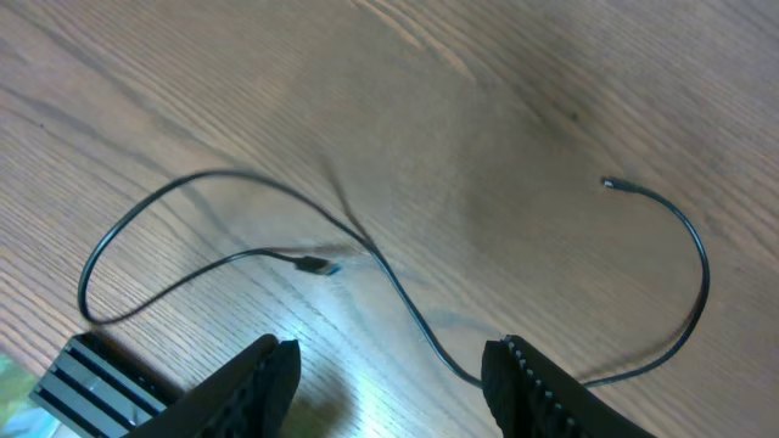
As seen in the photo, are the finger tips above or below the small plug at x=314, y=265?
In the photo, the finger tips are below the small plug at x=314, y=265.

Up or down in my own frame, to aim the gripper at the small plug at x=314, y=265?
It's down.

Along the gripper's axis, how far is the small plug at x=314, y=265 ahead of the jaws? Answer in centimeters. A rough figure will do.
Around 23 centimeters forward.

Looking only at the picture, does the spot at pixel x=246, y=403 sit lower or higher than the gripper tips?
The spot at pixel x=246, y=403 is lower in the picture.

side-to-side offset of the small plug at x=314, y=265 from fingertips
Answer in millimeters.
70 millimeters to the left or so.

